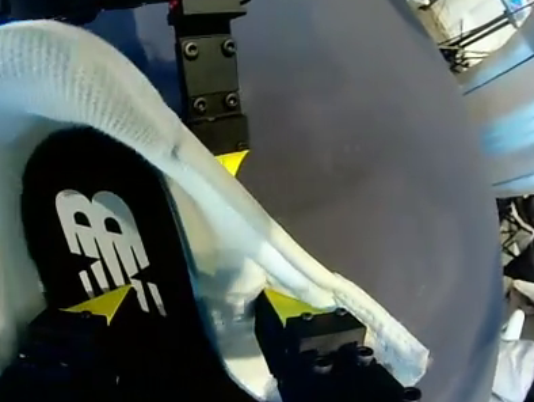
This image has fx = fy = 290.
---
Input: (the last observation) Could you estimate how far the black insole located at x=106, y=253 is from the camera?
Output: 9.5 cm or so.
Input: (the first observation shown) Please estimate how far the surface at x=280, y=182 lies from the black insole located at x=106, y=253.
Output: Roughly 10.6 cm.
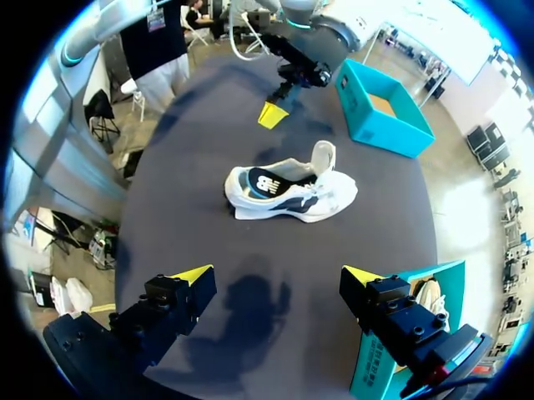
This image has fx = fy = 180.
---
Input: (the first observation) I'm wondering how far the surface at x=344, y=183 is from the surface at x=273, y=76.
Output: roughly 8.5 cm
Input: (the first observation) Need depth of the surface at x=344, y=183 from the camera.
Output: Roughly 19.0 cm from the viewpoint.
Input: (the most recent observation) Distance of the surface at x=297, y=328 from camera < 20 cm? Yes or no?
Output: no
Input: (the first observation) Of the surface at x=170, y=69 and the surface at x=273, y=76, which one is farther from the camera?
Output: It would be the surface at x=273, y=76.
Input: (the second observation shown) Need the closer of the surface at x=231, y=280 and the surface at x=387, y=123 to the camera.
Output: The surface at x=231, y=280 is nearer the lens.
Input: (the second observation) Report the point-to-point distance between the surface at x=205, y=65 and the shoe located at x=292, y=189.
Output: Close to 80.6 cm.
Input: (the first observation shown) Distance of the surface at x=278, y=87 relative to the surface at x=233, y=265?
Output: About 12.6 cm, straight-line.
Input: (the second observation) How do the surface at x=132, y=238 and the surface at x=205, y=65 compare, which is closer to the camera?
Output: The surface at x=132, y=238, it seems.
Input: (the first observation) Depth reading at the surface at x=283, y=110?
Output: It's about 17.8 cm away.
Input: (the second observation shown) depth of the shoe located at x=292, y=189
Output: Approximately 29.7 cm.
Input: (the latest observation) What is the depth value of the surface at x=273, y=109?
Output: Close to 22.1 cm.
